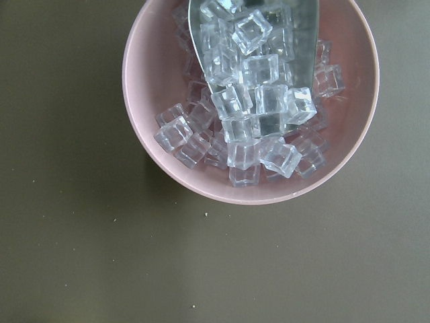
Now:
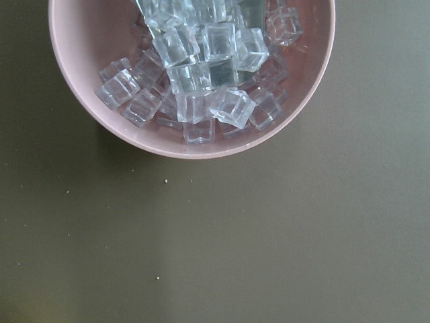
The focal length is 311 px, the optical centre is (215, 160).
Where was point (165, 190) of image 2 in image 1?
[205, 223]
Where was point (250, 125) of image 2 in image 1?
[294, 172]
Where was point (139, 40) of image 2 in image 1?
[190, 85]
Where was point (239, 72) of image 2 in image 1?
[287, 125]
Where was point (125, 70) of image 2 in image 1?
[181, 118]
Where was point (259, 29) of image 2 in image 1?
[307, 89]
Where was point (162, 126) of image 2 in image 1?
[209, 165]
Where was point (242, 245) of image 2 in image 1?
[276, 280]
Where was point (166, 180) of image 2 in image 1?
[206, 213]
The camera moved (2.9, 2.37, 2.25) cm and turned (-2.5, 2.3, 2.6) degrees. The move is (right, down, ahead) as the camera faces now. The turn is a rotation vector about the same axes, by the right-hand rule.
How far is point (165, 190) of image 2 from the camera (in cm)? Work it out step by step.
In image 1: (205, 223)
Lens distortion: small
Corrected for the turn = (205, 223) rotated by (2.5, -2.3, -2.6) degrees = (195, 210)
Shift in x = 195 - 165 = 30 px
Pixels from centre = 195 - 215 = -20 px
Depth = (focal length * move right - pixels from centre * move ahead) / shift = (311 * 2.9 - (-20) * 2.25) / 30 = (901.9 - (-45)) / 30 = 946.9 / 30 = 31.6 cm
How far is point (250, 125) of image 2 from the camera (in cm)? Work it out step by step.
In image 1: (294, 172)
Lens distortion: small
Corrected for the turn = (294, 172) rotated by (2.5, -2.3, -2.6) degrees = (281, 155)
Shift in x = 281 - 250 = 31 px
Pixels from centre = 281 - 215 = 66 px
Depth = (focal length * move right - pixels from centre * move ahead) / shift = (311 * 2.9 - 66 * 2.25) / 31 = (901.9 - 148.5) / 31 = 753.4 / 31 = 24.3 cm
